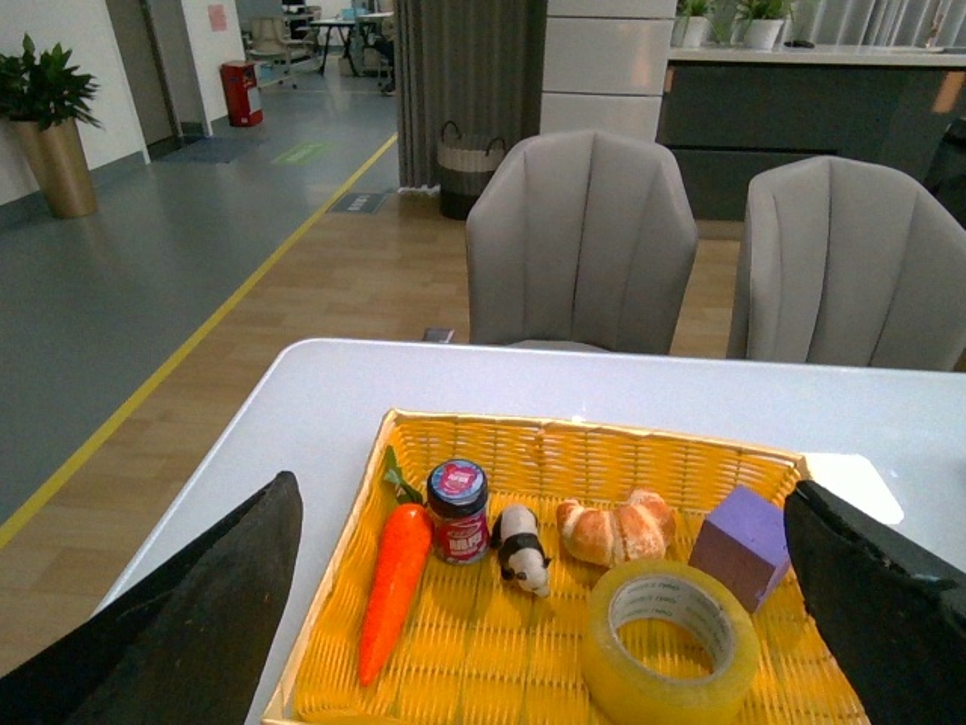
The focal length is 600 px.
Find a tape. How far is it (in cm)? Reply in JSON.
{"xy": [675, 592], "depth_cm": 43.3}
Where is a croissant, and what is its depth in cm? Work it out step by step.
Location: (631, 532)
Edge pixels: (562, 536), (673, 520)
Size in pixels = sqrt((673 - 562)**2 + (536 - 520)**2) = 112 px
Physical size ~ 9.0 cm
Distance = focal length * physical size / size in pixels = 600 * 9.0 / 112 = 48.2 cm
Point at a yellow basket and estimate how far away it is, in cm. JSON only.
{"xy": [485, 653], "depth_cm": 42.9}
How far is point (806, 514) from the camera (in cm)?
9.3
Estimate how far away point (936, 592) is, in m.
0.071
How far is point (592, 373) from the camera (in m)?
0.785
